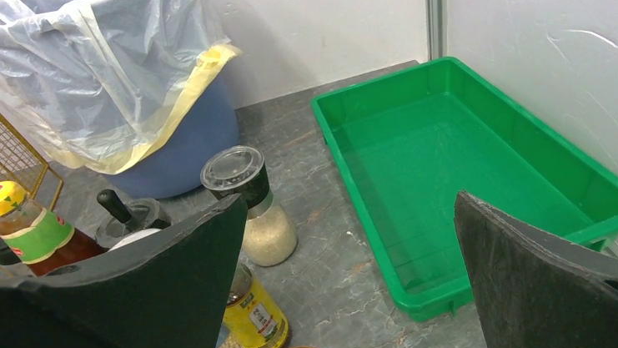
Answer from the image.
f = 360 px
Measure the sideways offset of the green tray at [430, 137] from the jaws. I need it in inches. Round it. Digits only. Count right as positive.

5

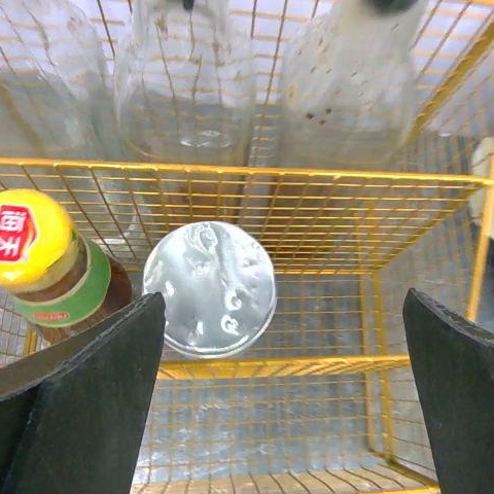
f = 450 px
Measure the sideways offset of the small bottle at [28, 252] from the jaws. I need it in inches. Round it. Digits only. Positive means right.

-3

